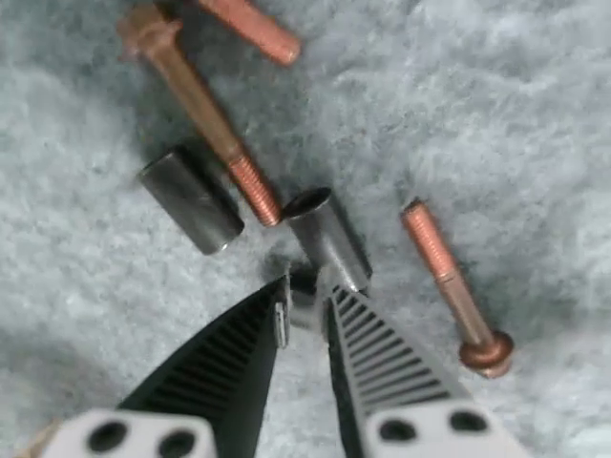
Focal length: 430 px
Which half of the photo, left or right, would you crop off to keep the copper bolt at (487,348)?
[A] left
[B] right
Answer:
A
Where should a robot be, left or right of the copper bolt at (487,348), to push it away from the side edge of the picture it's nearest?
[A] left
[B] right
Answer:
B
